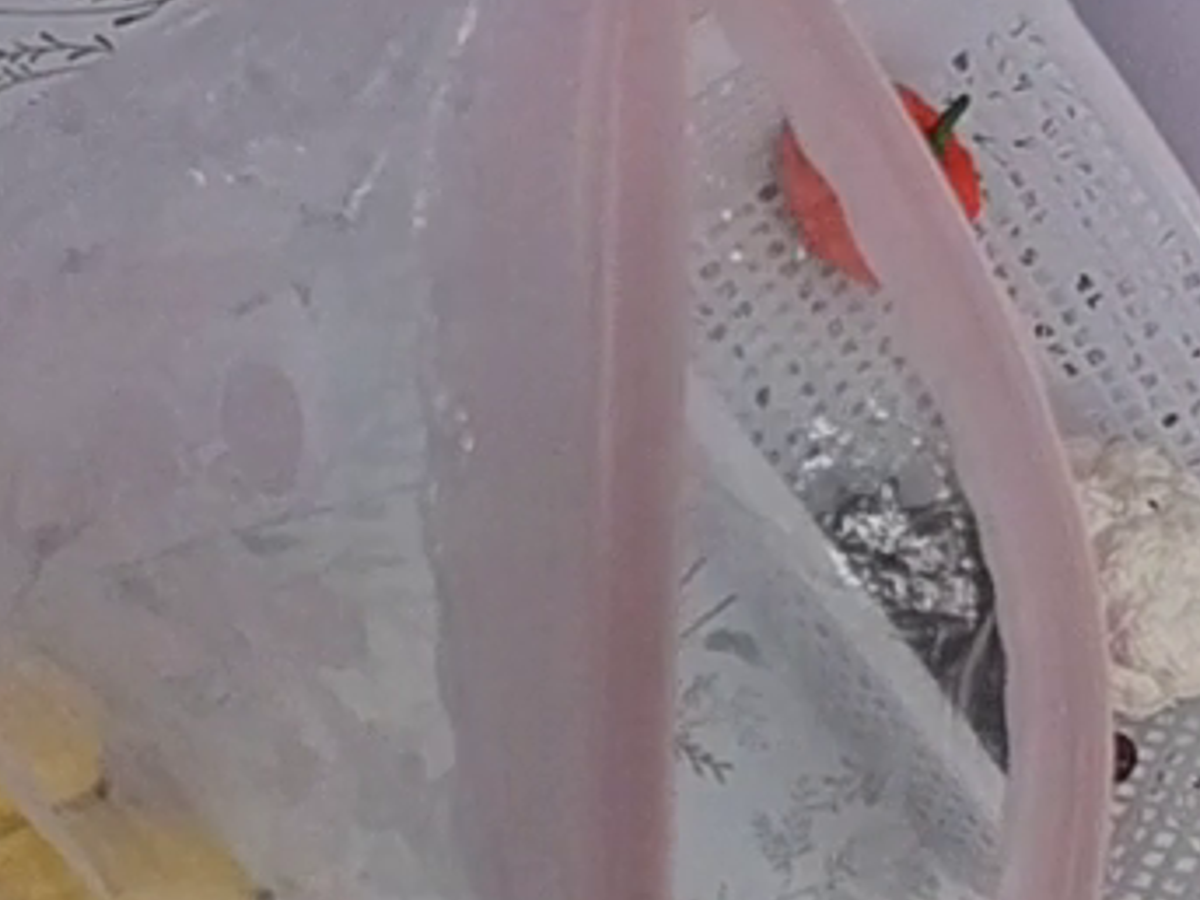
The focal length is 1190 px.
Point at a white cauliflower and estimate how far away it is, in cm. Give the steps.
Position in the image: (1170, 544)
Edges: (1145, 443), (1191, 699)
Size in pixels = √((1191 − 1145)² + (699 − 443)²) = 260 px
Actual size ≈ 10.2 cm
Distance from the camera = focal length × actual size ÷ size in pixels = 1190 × 10.2 ÷ 260 = 46.7 cm
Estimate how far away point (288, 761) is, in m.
0.334
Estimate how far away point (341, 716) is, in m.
0.337
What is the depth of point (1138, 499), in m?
0.434
